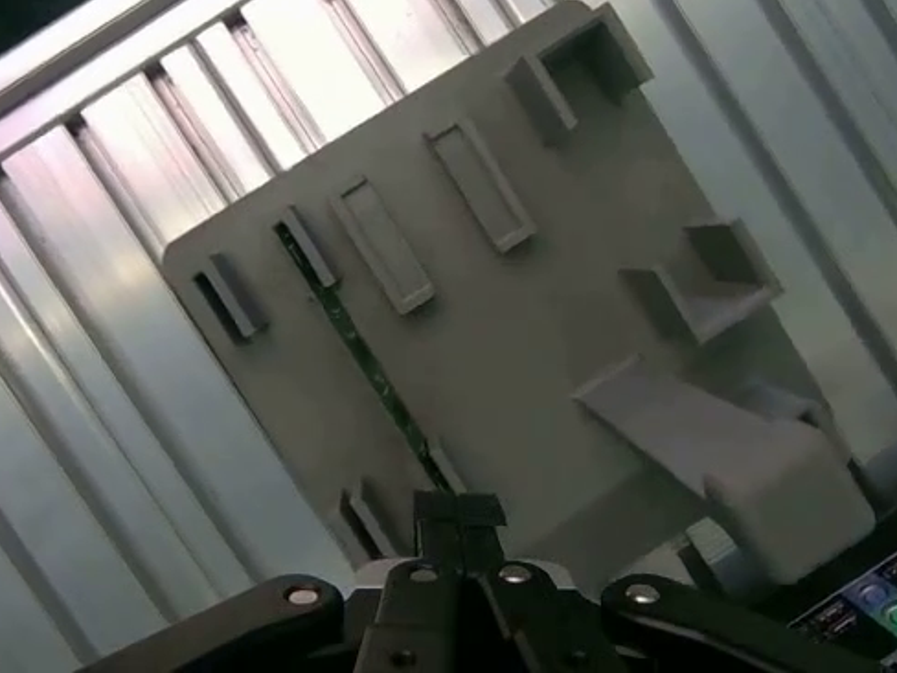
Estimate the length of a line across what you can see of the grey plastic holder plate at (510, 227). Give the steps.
Actual size ≈ 21.4 cm
Opposite edges: (374, 119), (640, 553)
Size in the image = √((640 - 374)² + (553 - 119)²) = 509 px
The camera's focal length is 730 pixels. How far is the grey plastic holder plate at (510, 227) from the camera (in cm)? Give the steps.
Depth = focal length × actual size / size in the image = 730 × 21.4 / 509 = 30.7 cm
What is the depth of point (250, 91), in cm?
30.6
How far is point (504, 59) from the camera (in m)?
0.301
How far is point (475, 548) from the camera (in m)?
0.133
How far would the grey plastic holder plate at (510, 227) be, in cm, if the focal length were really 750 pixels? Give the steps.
Depth = focal length × actual size / size in the image = 750 × 21.4 / 509 = 31.5 cm
